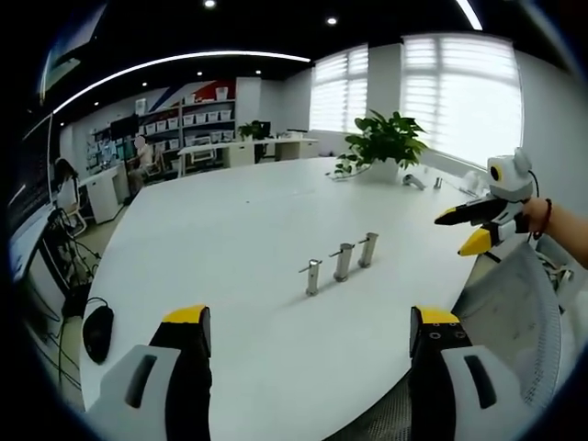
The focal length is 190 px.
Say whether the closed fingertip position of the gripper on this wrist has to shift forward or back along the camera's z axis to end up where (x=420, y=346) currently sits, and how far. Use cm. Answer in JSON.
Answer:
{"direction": "back", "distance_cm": 4.8}

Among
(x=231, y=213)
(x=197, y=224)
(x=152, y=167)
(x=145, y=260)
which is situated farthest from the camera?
(x=152, y=167)

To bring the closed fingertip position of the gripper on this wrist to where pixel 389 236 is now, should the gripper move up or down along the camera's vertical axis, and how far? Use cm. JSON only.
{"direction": "up", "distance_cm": 2.9}

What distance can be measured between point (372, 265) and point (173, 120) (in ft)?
18.003

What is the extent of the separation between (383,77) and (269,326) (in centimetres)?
326.7

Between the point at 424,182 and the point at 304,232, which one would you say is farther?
the point at 424,182

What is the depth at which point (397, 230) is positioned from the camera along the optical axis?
472 mm

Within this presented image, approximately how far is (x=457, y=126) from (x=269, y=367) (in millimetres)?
2663

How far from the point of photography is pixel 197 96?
149.30 inches

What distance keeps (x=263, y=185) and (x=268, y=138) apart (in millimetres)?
3148

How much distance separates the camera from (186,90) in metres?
3.577

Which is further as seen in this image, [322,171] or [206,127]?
[206,127]

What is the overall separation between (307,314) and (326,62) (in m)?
4.592

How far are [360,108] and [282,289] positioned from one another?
3.412m

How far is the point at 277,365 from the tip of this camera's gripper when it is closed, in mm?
129

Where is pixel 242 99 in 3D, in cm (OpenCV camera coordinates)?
(-179.3, -345.8, 435.6)

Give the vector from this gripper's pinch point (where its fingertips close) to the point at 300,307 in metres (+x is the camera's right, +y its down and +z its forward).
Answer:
(-0.012, 0.061, 0.148)

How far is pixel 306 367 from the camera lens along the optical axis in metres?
0.179

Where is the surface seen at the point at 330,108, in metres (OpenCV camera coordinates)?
(0.475, -2.347, 3.425)

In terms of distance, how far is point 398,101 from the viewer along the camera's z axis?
2120 mm

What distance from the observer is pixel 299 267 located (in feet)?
1.115

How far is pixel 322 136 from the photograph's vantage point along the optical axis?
12.467 feet

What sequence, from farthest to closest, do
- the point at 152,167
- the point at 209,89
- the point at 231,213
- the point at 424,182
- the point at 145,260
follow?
1. the point at 209,89
2. the point at 152,167
3. the point at 424,182
4. the point at 231,213
5. the point at 145,260

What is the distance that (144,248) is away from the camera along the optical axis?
0.346 meters

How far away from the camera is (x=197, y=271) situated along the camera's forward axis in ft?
1.016

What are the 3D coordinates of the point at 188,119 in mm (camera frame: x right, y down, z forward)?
(-3018, -2677, 3758)
